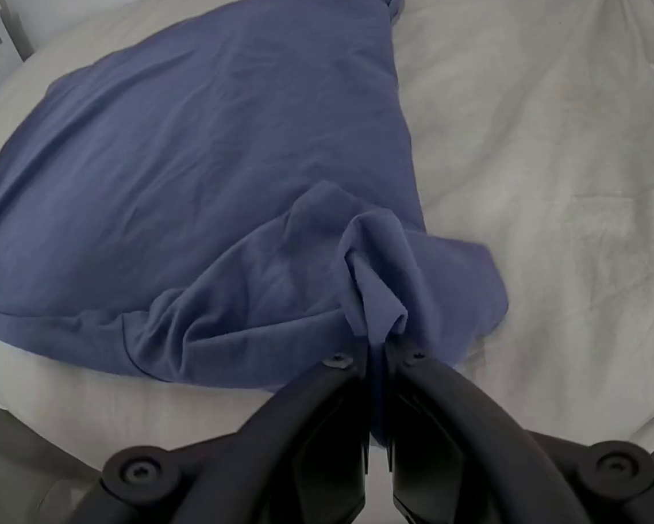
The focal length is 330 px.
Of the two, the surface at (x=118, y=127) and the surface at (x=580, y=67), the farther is the surface at (x=118, y=127).
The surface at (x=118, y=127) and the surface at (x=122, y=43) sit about 329 mm from each other.
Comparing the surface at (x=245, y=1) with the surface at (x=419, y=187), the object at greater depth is the surface at (x=245, y=1).
